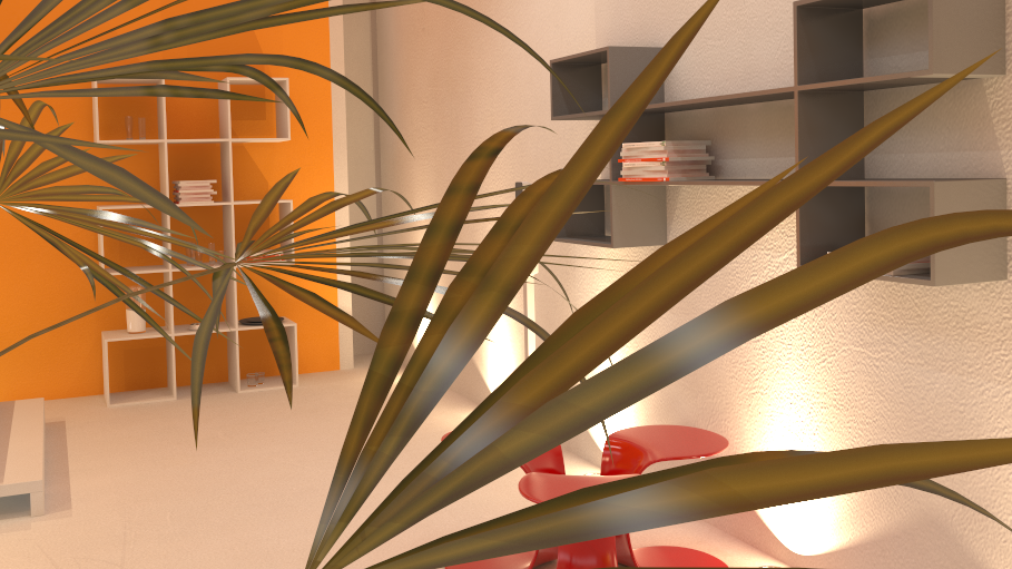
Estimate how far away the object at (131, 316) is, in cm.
617.7
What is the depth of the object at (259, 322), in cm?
646.2
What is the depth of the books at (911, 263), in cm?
274.4
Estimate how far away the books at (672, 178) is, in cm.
368.2
